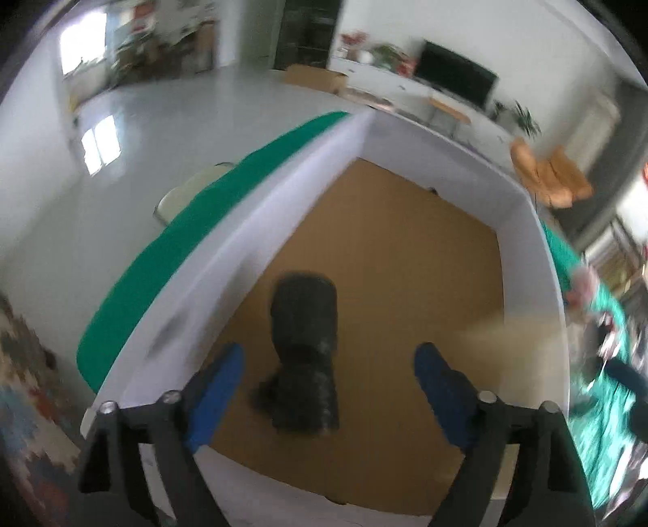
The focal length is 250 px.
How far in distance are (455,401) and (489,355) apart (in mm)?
224

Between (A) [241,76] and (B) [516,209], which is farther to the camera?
(A) [241,76]

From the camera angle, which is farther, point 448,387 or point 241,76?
point 241,76

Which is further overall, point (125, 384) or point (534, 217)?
point (534, 217)

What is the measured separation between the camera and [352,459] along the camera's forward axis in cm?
16.2

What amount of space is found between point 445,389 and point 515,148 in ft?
7.31

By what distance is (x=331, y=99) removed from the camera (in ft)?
6.59

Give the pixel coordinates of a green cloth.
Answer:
(170, 251)

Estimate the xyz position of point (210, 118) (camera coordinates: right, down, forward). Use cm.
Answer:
(-95.5, -131.1, 156.2)

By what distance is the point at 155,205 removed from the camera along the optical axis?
40.53 inches

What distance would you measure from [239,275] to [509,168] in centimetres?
301.8

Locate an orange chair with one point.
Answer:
(547, 178)

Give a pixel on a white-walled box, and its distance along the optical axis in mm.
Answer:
[523, 227], 287 mm

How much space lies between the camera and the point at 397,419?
0.18m

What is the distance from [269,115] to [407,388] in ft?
6.89

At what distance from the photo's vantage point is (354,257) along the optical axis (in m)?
0.27

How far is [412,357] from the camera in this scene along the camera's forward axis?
22.0 cm

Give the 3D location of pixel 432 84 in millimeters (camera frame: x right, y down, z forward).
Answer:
(1157, -2147, 1945)

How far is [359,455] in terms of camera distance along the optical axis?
164 mm

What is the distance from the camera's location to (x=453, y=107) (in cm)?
191.3
